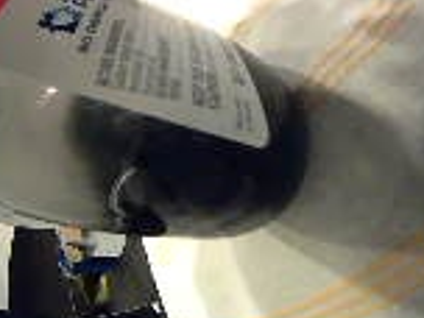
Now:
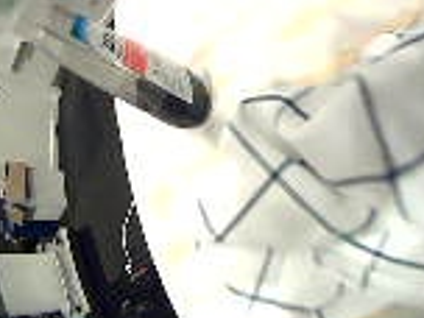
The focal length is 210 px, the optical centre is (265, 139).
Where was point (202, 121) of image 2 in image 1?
[289, 192]
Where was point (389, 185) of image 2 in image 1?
moved
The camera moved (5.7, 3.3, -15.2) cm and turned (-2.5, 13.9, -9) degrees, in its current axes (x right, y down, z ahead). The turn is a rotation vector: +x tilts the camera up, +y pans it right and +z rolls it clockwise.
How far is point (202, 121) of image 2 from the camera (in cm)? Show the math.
Same point in image 1: (289, 192)
Lens distortion: small
With the camera's turn undone = (289, 192) rotated by (2.5, -13.9, 9) degrees = (230, 182)
Shift in y = 182 - 121 = 61 px
Pixels from centre = 182 - 139 = 43 px
Depth = (focal length * move down - pixels from centre * move ahead) / shift = (210 * 3.3 - 43 * (-15.2)) / 61 = (693 - (-653.6)) / 61 = 1346.6 / 61 = 22.1 cm
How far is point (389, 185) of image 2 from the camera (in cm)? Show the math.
Same point in image 1: it moved, so can't triangulate
Estimated depth: about 8.7 cm
